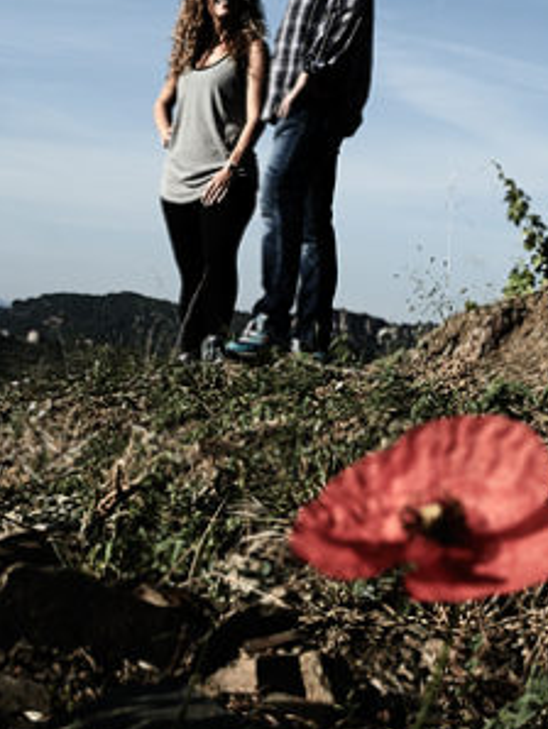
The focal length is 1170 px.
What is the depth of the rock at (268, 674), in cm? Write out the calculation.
Endpoints: (202, 687), (334, 699)
True size ≈ 26.3 cm
Size in pixels = √((334 - 202)² + (699 - 687)²) = 133 px
Depth = focal length × true size / size in pixels = 1170 × 26.3 / 133 = 231.4 cm
